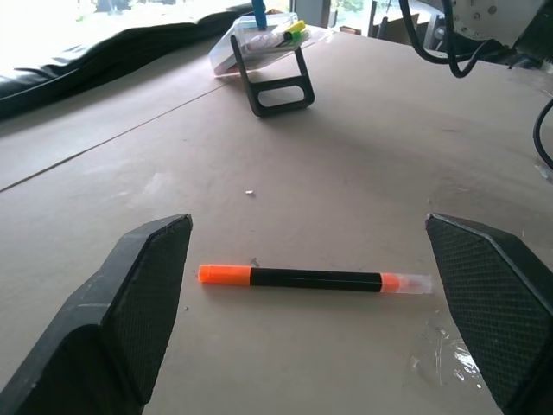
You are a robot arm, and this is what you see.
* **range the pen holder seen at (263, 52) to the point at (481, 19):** 19.8 cm
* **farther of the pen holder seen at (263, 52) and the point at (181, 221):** The pen holder seen at (263, 52)
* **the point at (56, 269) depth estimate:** 21.3 cm
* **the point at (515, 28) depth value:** 25.3 cm
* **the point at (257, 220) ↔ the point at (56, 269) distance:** 13.5 cm
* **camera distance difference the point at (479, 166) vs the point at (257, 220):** 6.5 cm
